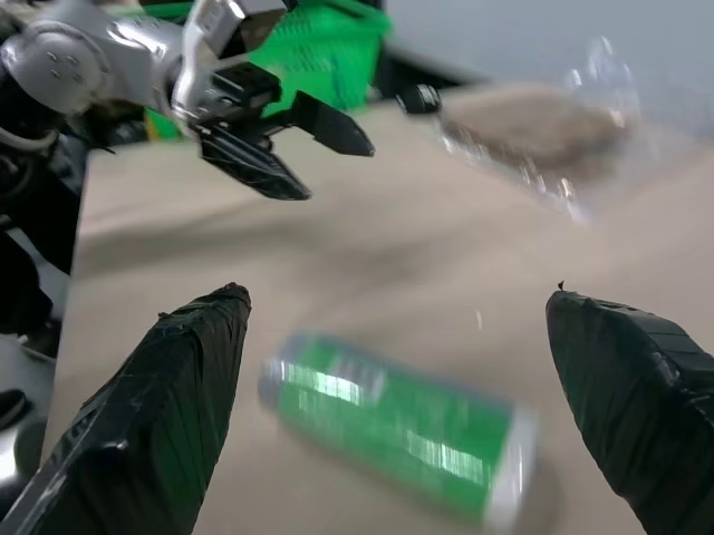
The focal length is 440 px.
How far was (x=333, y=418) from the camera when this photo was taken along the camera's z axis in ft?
0.740

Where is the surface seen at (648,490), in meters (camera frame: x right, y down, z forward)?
(0.046, 0.034, 0.067)

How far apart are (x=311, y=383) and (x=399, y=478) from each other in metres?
0.065

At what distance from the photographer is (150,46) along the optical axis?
0.277 m

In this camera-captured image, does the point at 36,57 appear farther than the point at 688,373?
Yes

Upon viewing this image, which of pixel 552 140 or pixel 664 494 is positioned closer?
pixel 664 494

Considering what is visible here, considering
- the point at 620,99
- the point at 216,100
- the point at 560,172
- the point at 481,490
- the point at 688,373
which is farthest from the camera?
the point at 620,99

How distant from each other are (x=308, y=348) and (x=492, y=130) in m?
0.399

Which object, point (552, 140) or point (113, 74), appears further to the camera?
point (552, 140)

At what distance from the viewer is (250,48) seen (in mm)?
282

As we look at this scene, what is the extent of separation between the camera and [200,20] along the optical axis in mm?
255

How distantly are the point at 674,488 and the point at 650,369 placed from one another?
17 mm

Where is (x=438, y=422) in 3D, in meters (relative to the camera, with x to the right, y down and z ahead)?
(0.041, 0.073, 0.208)

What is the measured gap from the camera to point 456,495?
0.200m

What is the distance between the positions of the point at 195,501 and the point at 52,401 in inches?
11.05

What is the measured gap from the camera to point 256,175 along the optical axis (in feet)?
0.882

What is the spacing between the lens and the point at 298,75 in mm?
642

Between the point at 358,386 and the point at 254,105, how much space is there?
0.190 meters

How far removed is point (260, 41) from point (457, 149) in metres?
0.332

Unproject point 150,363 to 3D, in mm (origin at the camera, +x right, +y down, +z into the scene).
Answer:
(-30, 14, 65)

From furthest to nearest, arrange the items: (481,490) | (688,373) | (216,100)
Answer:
(216,100) → (481,490) → (688,373)

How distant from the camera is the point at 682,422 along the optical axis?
60 mm

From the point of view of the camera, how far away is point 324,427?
22.9 centimetres
